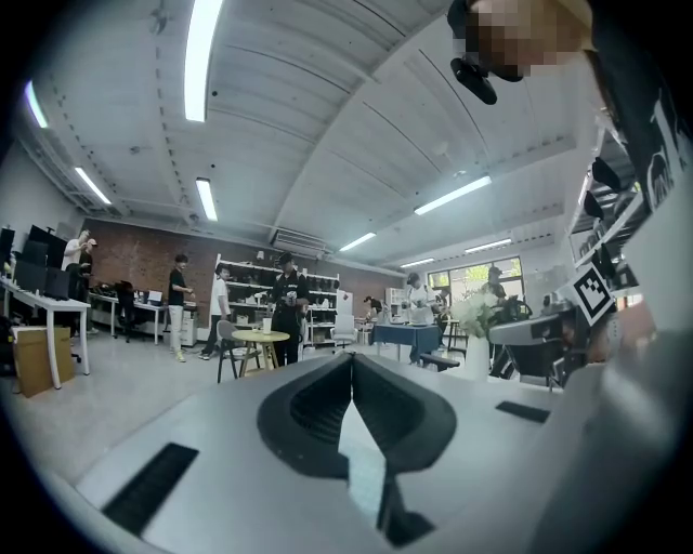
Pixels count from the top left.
How much more distant from the viewpoint is pixel x=447, y=181 than pixel x=421, y=144 (meters)?
Answer: 0.54 m
How far is it from the round table at x=260, y=339 over to pixel x=430, y=246 (meters)?
Answer: 4.71 m
If you measured from the camera, would the round table at x=260, y=339 or pixel x=370, y=137 be closer?
Answer: the round table at x=260, y=339
